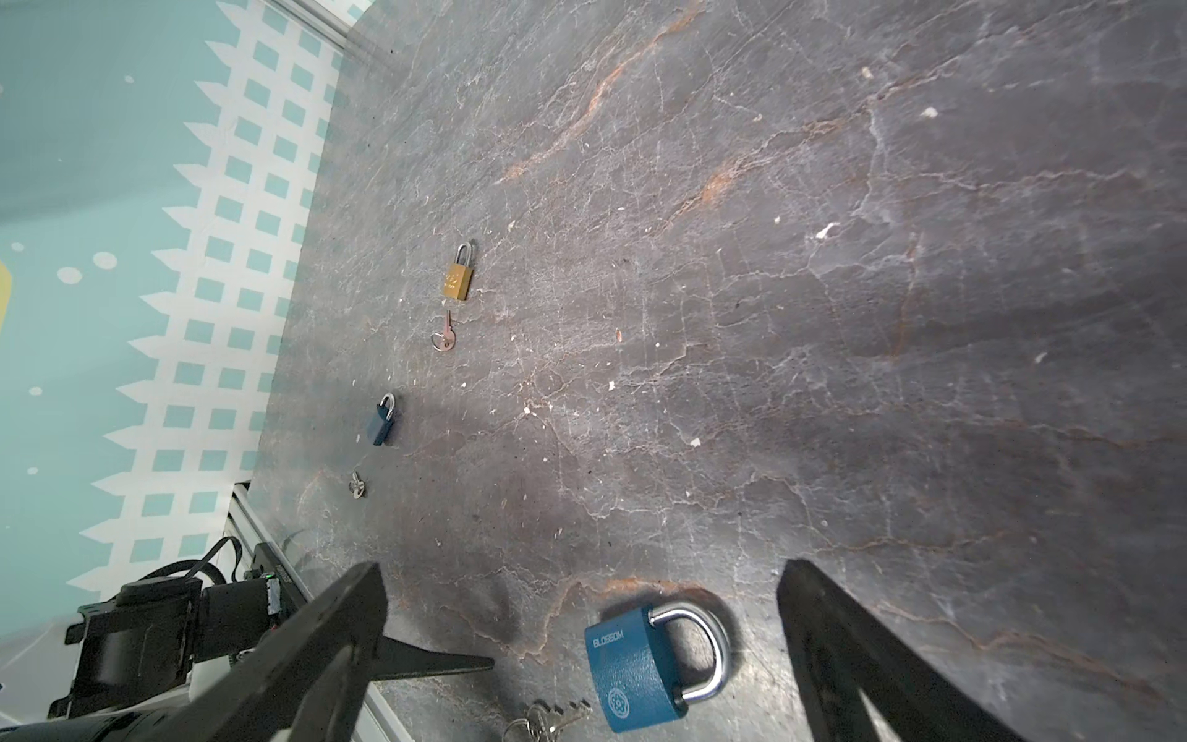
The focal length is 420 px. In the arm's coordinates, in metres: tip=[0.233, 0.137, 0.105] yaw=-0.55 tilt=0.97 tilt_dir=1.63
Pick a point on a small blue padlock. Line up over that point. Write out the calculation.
Small blue padlock: pixel (628, 647)
Spot straight below the gripper: (734, 544)
Offset right in the picture ≈ -0.044 m
Offset up in the picture ≈ -0.040 m
Picture right, in the arm's axes = (cos(yaw), sin(yaw)) = (cos(-0.55), sin(-0.55)) = (0.853, -0.523)
Picture up, in the arm's axes = (-sin(yaw), cos(yaw)) = (0.523, 0.853)
Move = offset right × picture right + offset up × picture up = -0.044 × (0.853, -0.523) + (-0.040) × (0.523, 0.853) = (-0.058, -0.011) m
Goal = tip + move = (0.233, 0.137) + (-0.058, -0.011) = (0.175, 0.126) m
Distance to move = √((-0.058)² + (-0.011)²) = 0.059 m
Lined up to begin with (within 0.02 m)? 0.059 ≥ 0.02, so no
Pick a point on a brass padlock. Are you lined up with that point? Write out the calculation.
Brass padlock: pixel (459, 271)
Spot straight below the gripper: (734, 544)
Offset right in the picture ≈ -0.188 m
Offset up in the picture ≈ 0.166 m
Picture right, in the arm's axes = (cos(yaw), sin(yaw)) = (cos(-0.55), sin(-0.55)) = (0.853, -0.523)
Picture up, in the arm's axes = (-sin(yaw), cos(yaw)) = (0.523, 0.853)
Move = offset right × picture right + offset up × picture up = -0.188 × (0.853, -0.523) + 0.166 × (0.523, 0.853) = (-0.074, 0.240) m
Goal = tip + move = (0.233, 0.137) + (-0.074, 0.240) = (0.159, 0.377) m
Distance to move = √((-0.074)² + 0.240²) = 0.251 m
Lined up (within 0.02 m)? 0.251 ≥ 0.02, so no
